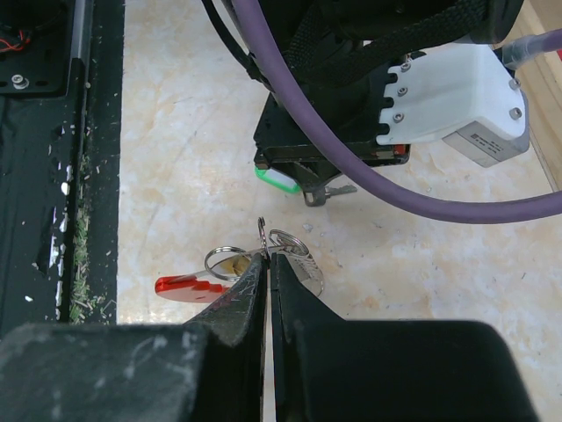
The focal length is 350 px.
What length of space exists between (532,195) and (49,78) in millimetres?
492

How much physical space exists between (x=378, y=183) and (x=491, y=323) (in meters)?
0.260

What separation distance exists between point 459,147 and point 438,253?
0.526 feet

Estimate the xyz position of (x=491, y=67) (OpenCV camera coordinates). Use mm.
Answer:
(102, -71, 165)

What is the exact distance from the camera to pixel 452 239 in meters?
0.321

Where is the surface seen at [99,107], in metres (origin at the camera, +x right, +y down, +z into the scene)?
(-0.183, -0.107, 0.344)

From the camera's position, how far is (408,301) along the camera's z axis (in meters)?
0.297

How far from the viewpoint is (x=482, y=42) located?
0.373 feet

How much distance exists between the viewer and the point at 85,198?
313 mm

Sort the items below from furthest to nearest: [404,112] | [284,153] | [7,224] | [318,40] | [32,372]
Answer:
[7,224], [284,153], [404,112], [318,40], [32,372]

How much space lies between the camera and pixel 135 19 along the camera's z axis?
0.376 m

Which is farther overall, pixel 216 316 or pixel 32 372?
pixel 216 316

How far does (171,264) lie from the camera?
28.8cm

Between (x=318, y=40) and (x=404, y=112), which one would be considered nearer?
(x=318, y=40)

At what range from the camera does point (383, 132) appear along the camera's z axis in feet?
0.614

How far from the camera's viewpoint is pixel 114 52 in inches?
14.29
